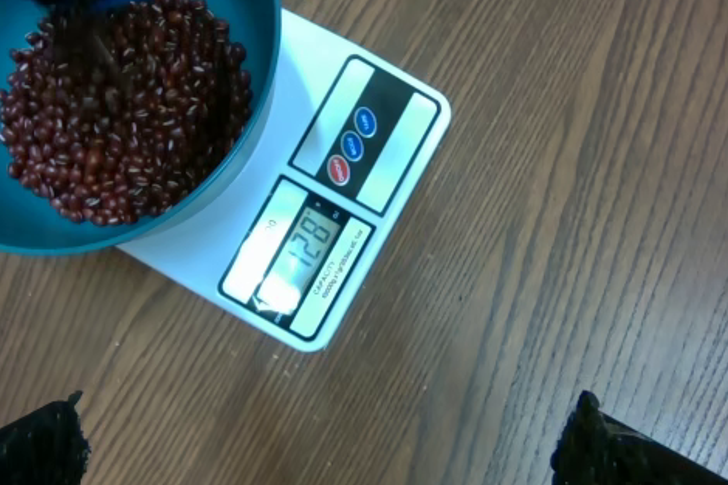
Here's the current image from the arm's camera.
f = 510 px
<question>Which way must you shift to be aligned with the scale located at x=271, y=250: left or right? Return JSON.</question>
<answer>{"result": "left"}</answer>
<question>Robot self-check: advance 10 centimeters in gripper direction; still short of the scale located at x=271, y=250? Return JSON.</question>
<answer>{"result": true}</answer>
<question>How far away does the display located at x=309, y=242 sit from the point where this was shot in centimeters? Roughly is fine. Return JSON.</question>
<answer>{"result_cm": 26}</answer>
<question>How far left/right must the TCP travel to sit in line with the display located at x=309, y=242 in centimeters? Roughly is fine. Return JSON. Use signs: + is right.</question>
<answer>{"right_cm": -1}</answer>
